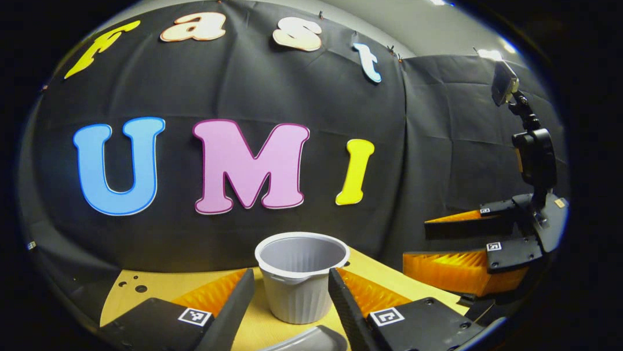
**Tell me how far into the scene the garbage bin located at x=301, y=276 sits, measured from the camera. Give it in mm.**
approximately 287 millimetres

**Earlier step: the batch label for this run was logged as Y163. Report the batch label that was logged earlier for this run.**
The batch label logged was Y163.

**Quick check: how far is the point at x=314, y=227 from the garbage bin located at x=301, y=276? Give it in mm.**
approximately 401 millimetres

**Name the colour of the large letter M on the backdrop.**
The letter M is pinkish purple.

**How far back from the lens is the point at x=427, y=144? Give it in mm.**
approximately 948 millimetres

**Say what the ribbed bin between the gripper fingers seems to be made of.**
It seems to be made of plastic.

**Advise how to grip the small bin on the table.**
Squeeze its sides gently, keeping it upright.

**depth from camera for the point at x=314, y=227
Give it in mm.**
approximately 687 millimetres

